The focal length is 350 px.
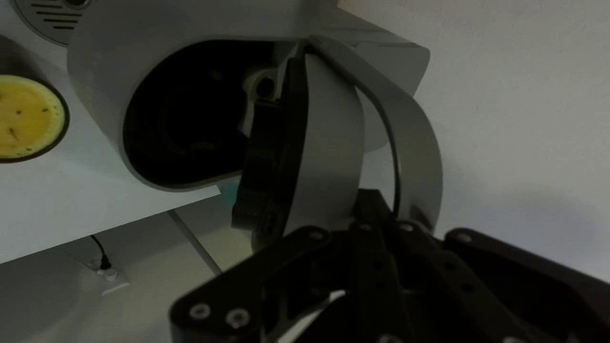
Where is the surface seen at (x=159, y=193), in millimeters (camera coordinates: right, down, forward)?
(-270, 39, 649)

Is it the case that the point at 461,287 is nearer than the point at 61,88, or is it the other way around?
the point at 461,287

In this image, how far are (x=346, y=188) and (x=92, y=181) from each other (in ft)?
1.678

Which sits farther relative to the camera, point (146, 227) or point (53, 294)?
point (146, 227)

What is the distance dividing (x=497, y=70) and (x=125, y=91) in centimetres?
62.7

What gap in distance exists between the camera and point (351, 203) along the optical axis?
158mm

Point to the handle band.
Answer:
(419, 142)

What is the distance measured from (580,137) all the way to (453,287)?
0.618 meters

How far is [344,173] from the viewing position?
0.160 m

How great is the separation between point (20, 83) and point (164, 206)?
399 millimetres

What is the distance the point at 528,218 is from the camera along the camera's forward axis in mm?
640

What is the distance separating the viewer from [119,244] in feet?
3.764

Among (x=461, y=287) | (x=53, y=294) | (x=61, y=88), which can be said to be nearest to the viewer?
(x=461, y=287)

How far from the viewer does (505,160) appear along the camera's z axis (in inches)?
25.23

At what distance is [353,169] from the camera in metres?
0.161

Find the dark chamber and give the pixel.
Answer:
[190,114]

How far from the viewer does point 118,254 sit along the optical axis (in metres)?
1.118

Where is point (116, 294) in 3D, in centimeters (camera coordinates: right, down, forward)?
(-54.6, 35.3, 101.6)

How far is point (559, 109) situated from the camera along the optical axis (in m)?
0.565
